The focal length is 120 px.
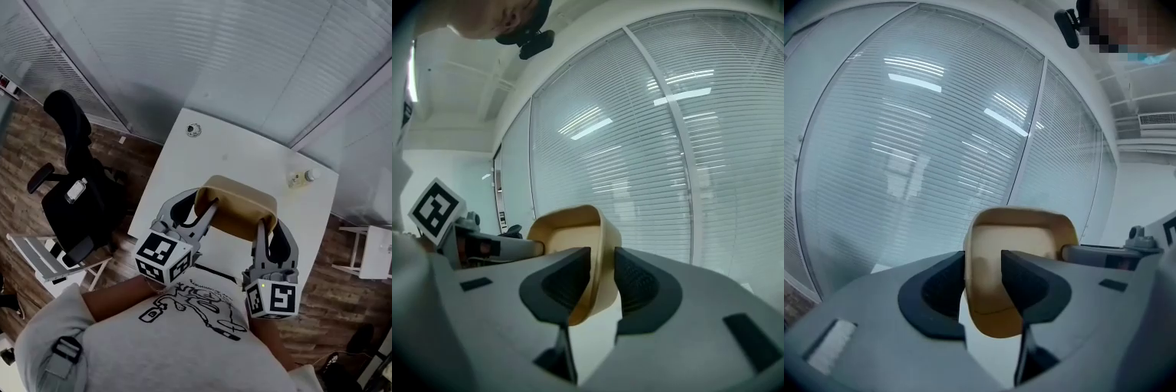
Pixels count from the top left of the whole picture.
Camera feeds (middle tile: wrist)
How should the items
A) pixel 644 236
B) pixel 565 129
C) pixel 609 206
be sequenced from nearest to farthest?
pixel 644 236 < pixel 609 206 < pixel 565 129

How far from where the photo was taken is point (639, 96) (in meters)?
0.38

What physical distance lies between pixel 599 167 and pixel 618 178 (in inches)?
4.46

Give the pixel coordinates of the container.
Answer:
(571, 237)

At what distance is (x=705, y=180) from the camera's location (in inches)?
10.58

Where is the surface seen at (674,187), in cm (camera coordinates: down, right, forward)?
(-3.2, 31.2, 35.0)

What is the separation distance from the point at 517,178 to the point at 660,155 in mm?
1351

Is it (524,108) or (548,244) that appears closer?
(548,244)

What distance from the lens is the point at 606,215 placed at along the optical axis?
21.55 inches

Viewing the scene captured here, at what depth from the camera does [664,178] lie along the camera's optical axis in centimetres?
36.9

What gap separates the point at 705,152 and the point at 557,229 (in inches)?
19.52

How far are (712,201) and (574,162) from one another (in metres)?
0.67

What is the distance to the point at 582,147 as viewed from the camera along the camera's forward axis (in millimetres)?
603

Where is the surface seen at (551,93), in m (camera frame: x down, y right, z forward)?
(-0.862, -0.339, 0.781)

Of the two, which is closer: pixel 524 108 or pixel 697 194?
pixel 697 194

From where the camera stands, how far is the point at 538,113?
898 mm

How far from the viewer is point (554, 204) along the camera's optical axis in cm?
80.2

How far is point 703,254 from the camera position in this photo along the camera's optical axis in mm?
273
